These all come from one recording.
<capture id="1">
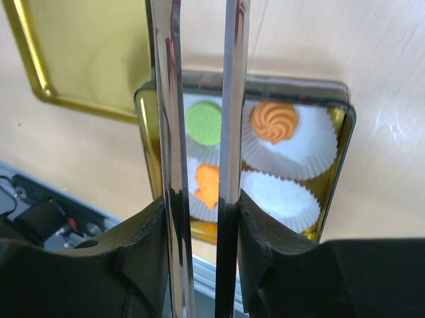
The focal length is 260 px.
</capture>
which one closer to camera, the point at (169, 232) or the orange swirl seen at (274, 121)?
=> the point at (169, 232)
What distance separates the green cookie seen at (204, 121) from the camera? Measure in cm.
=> ~25.1 centimetres
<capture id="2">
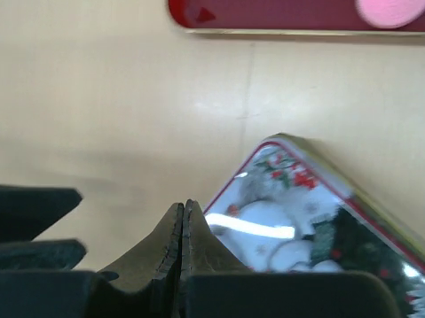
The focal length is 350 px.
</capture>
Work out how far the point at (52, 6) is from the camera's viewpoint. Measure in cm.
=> ~38.2 centimetres
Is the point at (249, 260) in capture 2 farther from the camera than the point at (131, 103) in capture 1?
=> no
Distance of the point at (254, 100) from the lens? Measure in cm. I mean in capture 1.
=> ~18.5 centimetres
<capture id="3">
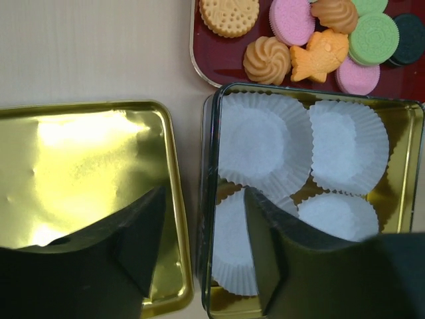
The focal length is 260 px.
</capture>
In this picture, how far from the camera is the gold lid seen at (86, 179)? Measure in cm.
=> ~20.3 centimetres
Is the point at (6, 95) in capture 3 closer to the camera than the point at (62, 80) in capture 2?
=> yes
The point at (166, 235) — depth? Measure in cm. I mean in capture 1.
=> ~11.4 centimetres
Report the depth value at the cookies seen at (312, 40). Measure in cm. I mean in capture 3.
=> ~21.4 centimetres
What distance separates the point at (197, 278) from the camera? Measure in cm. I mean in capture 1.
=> ~44.0 centimetres
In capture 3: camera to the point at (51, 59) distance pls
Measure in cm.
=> ~19.1 centimetres
